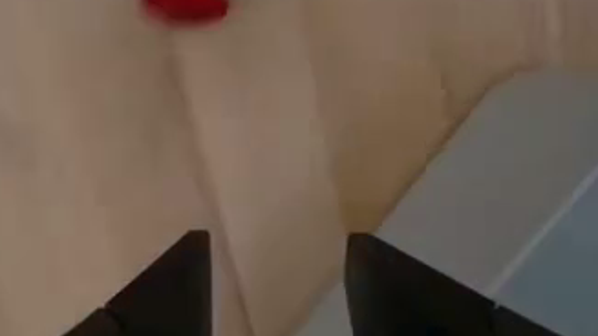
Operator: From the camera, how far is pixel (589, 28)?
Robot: approximately 23.9 centimeters
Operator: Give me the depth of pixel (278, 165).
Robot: approximately 23.4 centimeters
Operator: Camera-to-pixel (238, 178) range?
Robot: approximately 23.3 centimeters
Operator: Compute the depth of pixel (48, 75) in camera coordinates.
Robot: approximately 20.7 centimeters
